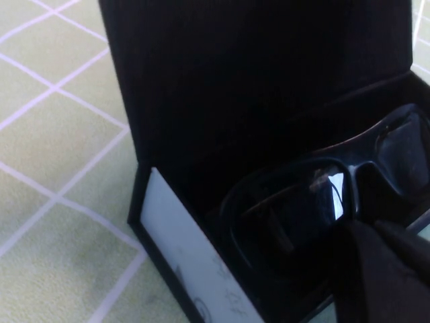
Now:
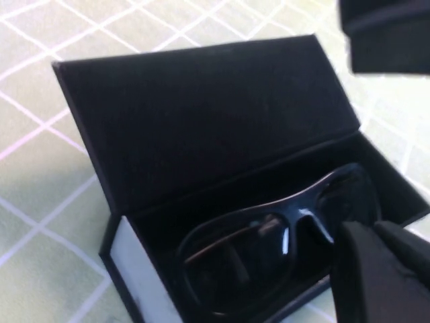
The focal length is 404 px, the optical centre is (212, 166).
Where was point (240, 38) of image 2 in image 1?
out of view
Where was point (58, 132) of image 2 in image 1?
[69, 94]
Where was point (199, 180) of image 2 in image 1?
[241, 126]
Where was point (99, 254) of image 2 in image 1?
[128, 222]
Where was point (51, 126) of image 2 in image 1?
[61, 88]
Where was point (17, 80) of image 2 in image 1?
[19, 41]
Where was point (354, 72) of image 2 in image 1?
moved
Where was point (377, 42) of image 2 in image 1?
out of view
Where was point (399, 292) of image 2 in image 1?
on the gripper
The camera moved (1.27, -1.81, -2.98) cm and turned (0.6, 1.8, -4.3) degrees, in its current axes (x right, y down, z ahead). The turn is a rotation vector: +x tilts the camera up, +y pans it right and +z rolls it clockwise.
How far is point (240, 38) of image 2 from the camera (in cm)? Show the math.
In image 1: out of view, so can't triangulate
Estimated depth ~ 34.1 cm
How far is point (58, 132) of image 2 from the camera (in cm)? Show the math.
In image 1: (69, 94)
Lens distortion: small
Corrected for the turn = (69, 94) rotated by (-0.6, -1.8, 4.3) degrees = (61, 86)
Parallax in y = 86 - 132 = -46 px
Pixels from centre = 86 - 166 = -80 px
Depth = (focal length * move down - pixels from centre * move ahead) / parallax = (404 * (-1.81) - (-80) * (-2.98)) / (-46) = (-731.24 - 238.4) / (-46) = -969.64 / (-46) = 21.1 cm
